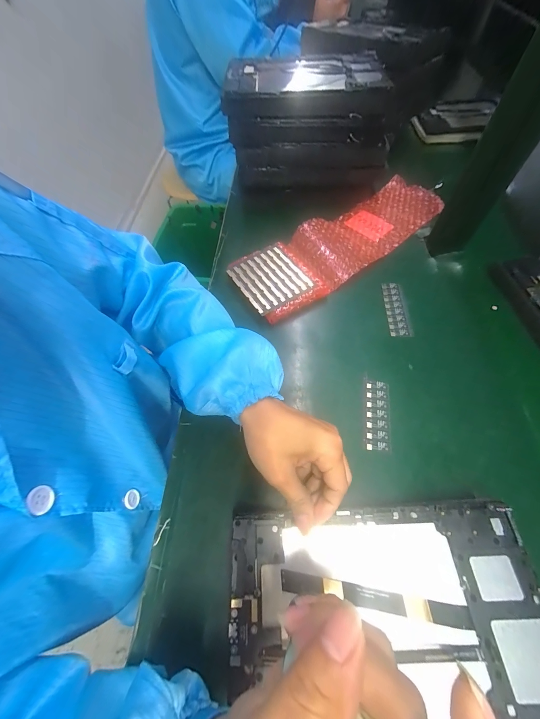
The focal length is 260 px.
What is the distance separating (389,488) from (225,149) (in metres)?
1.069

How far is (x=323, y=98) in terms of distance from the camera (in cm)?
38.7

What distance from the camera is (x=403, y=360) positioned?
0.330 metres

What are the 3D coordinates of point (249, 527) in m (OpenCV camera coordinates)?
(-0.018, 0.149, 0.231)

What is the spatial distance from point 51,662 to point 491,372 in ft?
1.657

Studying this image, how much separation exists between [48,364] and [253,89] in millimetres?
457

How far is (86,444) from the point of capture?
240 millimetres

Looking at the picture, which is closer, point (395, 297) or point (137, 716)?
point (137, 716)

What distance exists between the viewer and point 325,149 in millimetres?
417

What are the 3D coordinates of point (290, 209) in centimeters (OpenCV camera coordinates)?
(3.8, -27.4, 48.0)

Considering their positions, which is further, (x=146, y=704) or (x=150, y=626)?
(x=150, y=626)

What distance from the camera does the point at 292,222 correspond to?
49.3 cm

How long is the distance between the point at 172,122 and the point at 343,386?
1.047 metres

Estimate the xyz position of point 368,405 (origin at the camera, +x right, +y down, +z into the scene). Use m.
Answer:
(0.115, 0.053, 0.305)

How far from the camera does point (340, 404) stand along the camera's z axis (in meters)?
0.307

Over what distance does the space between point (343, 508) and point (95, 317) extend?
10.67 inches

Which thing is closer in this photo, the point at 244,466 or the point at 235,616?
the point at 235,616

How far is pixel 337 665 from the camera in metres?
0.094

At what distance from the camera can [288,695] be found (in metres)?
0.092

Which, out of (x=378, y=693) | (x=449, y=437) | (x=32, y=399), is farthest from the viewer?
(x=449, y=437)

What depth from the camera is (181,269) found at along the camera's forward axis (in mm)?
314

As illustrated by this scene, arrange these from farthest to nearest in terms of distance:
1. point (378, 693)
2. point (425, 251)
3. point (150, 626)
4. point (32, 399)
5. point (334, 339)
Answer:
1. point (425, 251)
2. point (334, 339)
3. point (150, 626)
4. point (32, 399)
5. point (378, 693)

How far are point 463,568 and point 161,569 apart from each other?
0.258 meters
